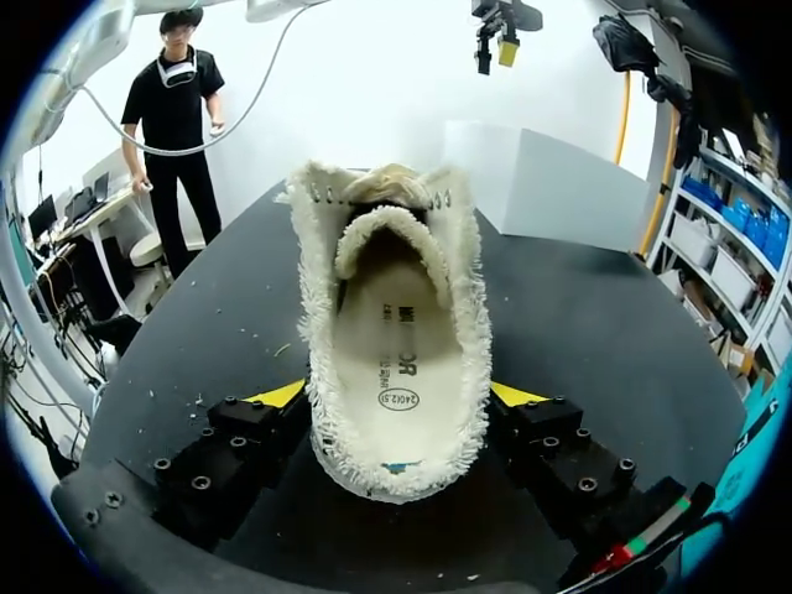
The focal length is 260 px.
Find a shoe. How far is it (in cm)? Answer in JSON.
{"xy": [394, 327], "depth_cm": 13.4}
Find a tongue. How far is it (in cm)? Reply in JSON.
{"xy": [394, 219], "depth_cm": 11.7}
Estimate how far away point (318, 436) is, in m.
0.076
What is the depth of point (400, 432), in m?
0.090
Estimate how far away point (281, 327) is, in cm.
16.3
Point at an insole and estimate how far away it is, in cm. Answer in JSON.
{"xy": [397, 353], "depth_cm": 12.3}
